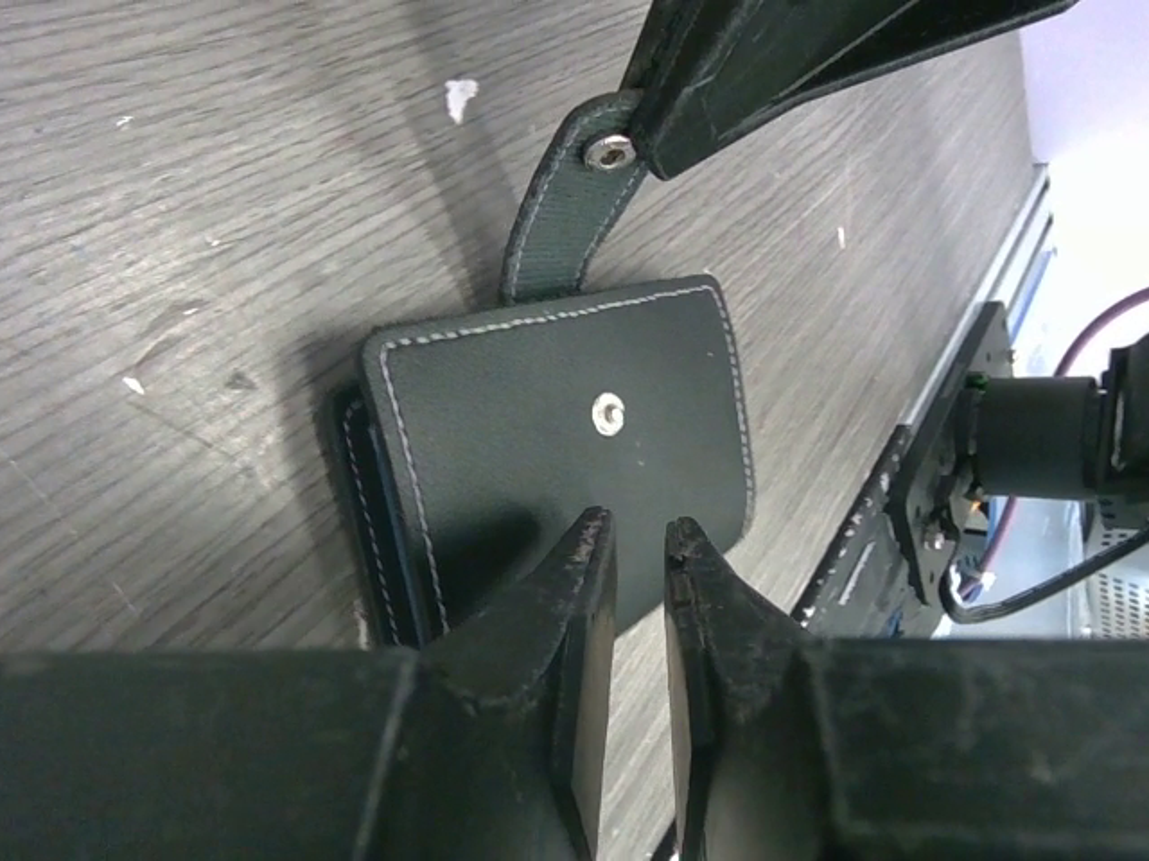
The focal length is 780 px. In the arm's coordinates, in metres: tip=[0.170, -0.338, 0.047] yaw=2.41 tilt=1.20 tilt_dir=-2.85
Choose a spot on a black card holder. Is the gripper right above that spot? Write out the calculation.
Black card holder: pixel (535, 411)
Going straight down, the gripper lands at: (518, 521)
Gap right in the image ≈ -0.014 m, after correcting for the viewing angle (in raw pixels, the point is right of the landing spot)
Gap up in the image ≈ 0.022 m
Image right, in the arm's axes = (cos(yaw), sin(yaw)) = (cos(2.41), sin(2.41)) = (-0.744, 0.668)
Image up, in the arm's axes = (-sin(yaw), cos(yaw)) = (-0.668, -0.744)
Move = gap right * image right + gap up * image up = -0.014 * (-0.744, 0.668) + 0.022 * (-0.668, -0.744) = (-0.004, -0.026) m
New position = tip + move = (0.170, -0.338) + (-0.004, -0.026) = (0.166, -0.364) m
Length of the move = sqrt((-0.004)^2 + (-0.026)^2) = 0.026 m
Lined up (within 0.02 m)? 0.026 >= 0.02, so no
